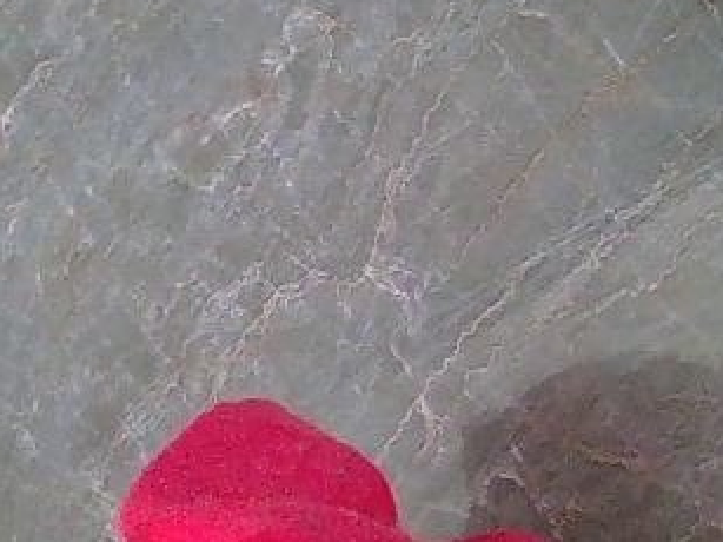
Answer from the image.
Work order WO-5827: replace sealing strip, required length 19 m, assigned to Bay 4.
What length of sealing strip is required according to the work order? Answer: The required length of sealing strip is 19 m.
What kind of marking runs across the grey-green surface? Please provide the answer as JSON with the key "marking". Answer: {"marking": "pale, irregular veins"}
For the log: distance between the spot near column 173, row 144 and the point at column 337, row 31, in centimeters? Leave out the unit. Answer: 7.4
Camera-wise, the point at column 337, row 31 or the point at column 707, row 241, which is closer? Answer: point at column 707, row 241
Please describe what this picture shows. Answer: The picture shows a stone-like surface with a bright red, rounded object at the bottom edge and a dark shadow at the lower right.
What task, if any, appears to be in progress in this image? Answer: No particular task can be clearly identified from this image.
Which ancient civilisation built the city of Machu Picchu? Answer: The Inca civilisation
